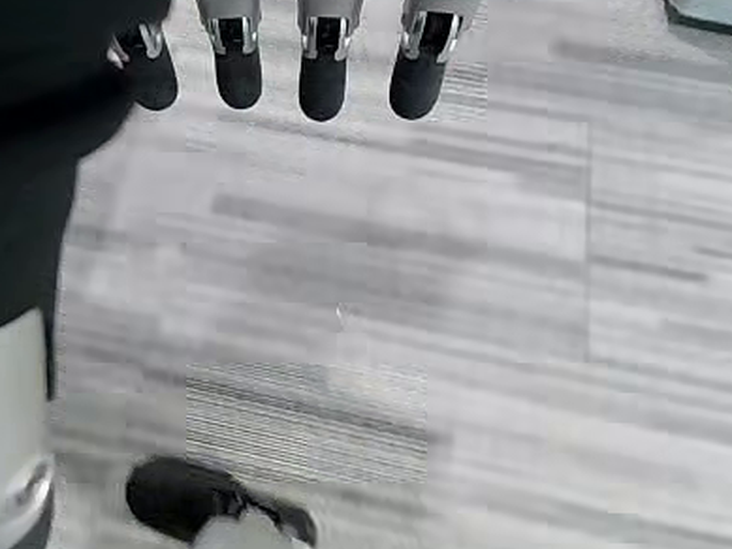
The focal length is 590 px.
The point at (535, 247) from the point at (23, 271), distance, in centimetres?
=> Just about 64.7cm.
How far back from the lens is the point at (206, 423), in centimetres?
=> I'd estimate 56.9cm.
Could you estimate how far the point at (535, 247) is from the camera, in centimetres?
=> About 67.3cm from the camera.
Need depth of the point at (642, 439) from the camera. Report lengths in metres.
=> Its depth is about 0.612m.
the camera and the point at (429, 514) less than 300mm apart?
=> no
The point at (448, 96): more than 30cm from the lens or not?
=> yes
